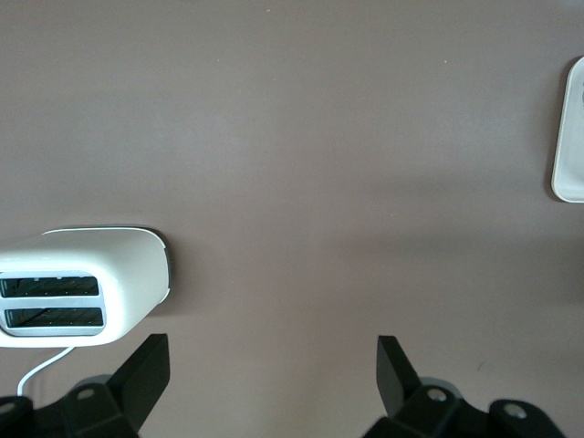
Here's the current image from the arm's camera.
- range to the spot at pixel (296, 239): 58.0cm
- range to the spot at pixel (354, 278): 59.1cm
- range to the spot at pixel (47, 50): 53.4cm
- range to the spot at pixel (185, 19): 52.2cm
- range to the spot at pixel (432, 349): 61.2cm
